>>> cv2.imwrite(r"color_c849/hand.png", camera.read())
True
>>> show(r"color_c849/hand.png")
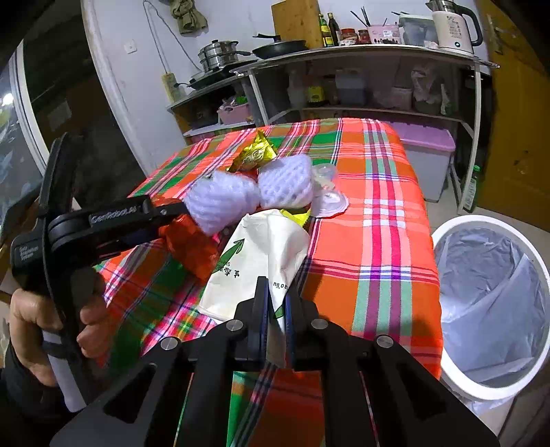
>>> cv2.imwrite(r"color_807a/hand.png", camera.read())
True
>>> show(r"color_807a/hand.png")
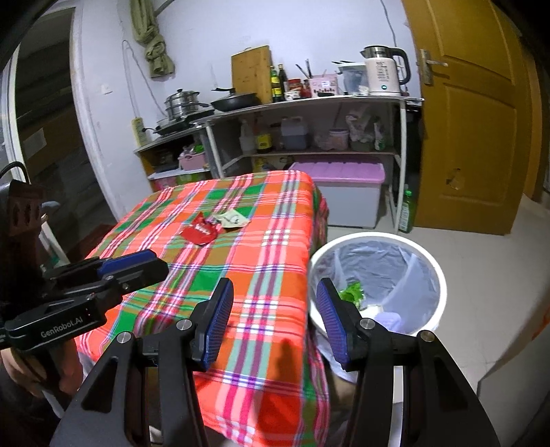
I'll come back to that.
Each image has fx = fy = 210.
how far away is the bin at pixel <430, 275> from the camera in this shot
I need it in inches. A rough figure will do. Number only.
11
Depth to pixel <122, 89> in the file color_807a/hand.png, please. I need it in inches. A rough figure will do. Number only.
40
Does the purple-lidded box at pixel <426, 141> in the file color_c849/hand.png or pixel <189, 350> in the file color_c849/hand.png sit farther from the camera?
purple-lidded box at pixel <426, 141> in the file color_c849/hand.png
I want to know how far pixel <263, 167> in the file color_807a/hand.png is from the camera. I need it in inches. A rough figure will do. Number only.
56
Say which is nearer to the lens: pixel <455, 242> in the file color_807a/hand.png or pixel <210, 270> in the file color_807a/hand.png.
pixel <210, 270> in the file color_807a/hand.png
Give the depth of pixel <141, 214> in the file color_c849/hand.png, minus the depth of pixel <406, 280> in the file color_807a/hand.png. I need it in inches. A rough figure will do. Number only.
-9
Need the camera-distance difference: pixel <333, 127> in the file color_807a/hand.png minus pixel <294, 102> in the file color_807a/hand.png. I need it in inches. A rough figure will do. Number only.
15
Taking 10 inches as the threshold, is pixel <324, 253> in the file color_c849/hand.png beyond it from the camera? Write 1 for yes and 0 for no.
0
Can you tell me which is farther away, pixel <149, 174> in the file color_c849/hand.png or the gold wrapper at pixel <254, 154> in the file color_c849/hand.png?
pixel <149, 174> in the file color_c849/hand.png
